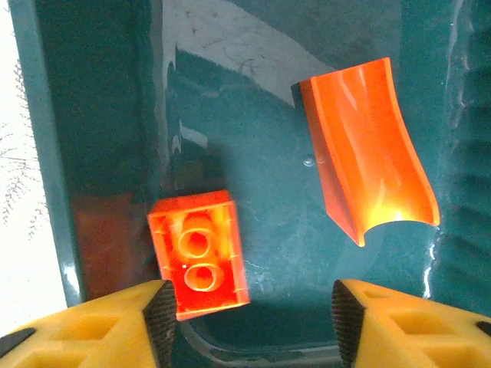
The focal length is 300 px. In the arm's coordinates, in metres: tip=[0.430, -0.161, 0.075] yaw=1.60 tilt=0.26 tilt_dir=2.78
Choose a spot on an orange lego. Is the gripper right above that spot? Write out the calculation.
Orange lego: pixel (193, 228)
Going straight down, the gripper lands at: (244, 247)
Error right in the image ≈ -0.021 m
Error up in the image ≈ 0.011 m
Image right, in the arm's axes = (cos(yaw), sin(yaw)) = (cos(1.60), sin(1.60)) = (-0.029, 1.000)
Image up, in the arm's axes = (-sin(yaw), cos(yaw)) = (-1.000, -0.029)
Move = error right · image right + error up · image up = -0.021 · (-0.029, 1.000) + 0.011 · (-1.000, -0.029) = (-0.010, -0.021) m
Target = tip + move = (0.430, -0.161) + (-0.010, -0.021) = (0.420, -0.182) m
Distance to move = √((-0.010)² + (-0.021)²) = 0.023 m
Lined up (within 0.02 m)? 0.023 ≥ 0.02, so no
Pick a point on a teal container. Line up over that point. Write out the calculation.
Teal container: pixel (166, 99)
Going straight down, the gripper lands at: (244, 247)
Error right in the image ≈ -0.031 m
Error up in the image ≈ 0.062 m
Image right, in the arm's axes = (cos(yaw), sin(yaw)) = (cos(1.60), sin(1.60)) = (-0.029, 1.000)
Image up, in the arm's axes = (-sin(yaw), cos(yaw)) = (-1.000, -0.029)
Move = error right · image right + error up · image up = -0.031 · (-0.029, 1.000) + 0.062 · (-1.000, -0.029) = (-0.061, -0.033) m
Target = tip + move = (0.430, -0.161) + (-0.061, -0.033) = (0.369, -0.194) m
Distance to move = √((-0.061)² + (-0.033)²) = 0.069 m
Lined up to begin with (within 0.02 m)? 0.069 ≥ 0.02, so no
